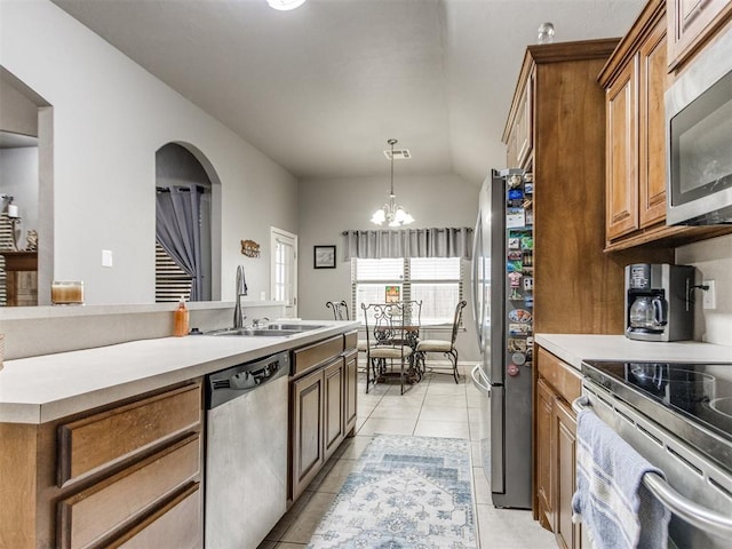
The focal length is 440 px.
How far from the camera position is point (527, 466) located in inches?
90.9

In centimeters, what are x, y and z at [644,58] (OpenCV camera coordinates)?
(106, -82, 170)

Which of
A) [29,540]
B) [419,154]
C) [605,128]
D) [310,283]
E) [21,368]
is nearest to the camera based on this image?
[29,540]

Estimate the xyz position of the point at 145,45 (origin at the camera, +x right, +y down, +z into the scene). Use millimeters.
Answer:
(-1599, -1666, 3227)

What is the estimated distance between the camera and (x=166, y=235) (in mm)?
5117

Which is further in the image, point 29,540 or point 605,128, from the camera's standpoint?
point 605,128

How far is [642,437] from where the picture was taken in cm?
98

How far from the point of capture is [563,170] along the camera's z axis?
2.14 m

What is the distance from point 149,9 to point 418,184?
14.8ft

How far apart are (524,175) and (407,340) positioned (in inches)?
143

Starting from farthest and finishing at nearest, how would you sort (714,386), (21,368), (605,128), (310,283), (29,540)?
(310,283), (605,128), (21,368), (714,386), (29,540)

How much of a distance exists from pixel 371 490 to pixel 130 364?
1658mm

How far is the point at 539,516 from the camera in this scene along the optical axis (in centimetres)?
214

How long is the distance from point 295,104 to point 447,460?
3.37m

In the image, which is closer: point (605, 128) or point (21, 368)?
point (21, 368)

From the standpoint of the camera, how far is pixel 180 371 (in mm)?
1297

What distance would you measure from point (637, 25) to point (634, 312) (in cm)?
116

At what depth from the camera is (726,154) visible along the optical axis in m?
1.13

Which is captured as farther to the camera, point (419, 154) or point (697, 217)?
point (419, 154)

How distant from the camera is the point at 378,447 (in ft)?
10.4

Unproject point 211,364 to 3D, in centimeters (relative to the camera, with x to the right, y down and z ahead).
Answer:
(-50, 29, 145)

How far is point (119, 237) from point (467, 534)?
298 centimetres

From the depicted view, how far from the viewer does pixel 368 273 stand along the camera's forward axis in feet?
22.6
